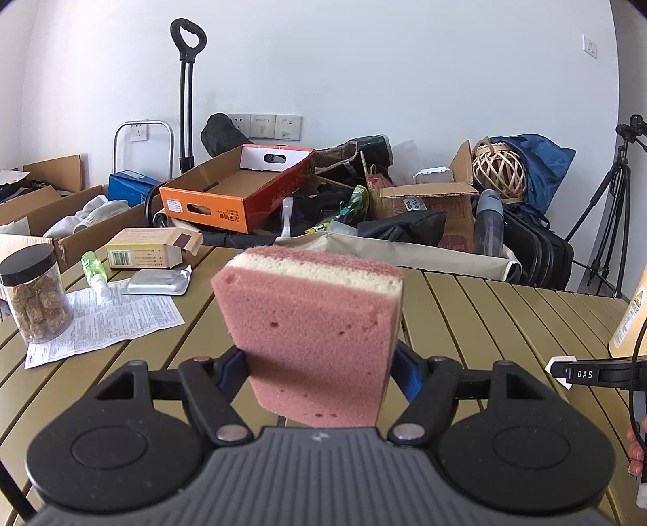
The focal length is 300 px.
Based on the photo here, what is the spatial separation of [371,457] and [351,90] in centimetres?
102.4

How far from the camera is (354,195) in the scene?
664 millimetres

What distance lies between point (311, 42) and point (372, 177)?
21.29 inches

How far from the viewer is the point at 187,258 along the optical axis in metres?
0.452

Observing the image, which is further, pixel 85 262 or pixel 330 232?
pixel 330 232

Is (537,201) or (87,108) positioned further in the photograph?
(87,108)

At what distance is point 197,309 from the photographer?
0.341 metres

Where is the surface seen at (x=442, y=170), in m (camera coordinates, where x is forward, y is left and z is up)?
(0.772, -0.338, 0.283)

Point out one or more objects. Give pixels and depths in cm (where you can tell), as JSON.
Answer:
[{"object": "black lid", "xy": [28, 265]}, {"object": "silver foil pouch", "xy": [158, 281], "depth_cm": 36.7}, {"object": "small green spray bottle", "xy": [95, 273], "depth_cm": 33.7}, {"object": "printed paper leaflet", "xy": [109, 324], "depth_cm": 28.4}]

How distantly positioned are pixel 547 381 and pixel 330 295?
336mm

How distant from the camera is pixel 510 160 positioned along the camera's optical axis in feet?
2.562

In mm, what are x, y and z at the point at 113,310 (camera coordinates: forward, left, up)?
(308, 259, -49)

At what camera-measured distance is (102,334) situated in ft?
0.876

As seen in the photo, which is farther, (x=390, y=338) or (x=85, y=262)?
(x=85, y=262)

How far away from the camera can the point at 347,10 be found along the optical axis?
2.382ft

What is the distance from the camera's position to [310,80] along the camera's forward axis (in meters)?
0.852

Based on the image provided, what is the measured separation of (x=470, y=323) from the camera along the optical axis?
14.37 inches

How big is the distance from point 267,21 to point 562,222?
53.43 inches
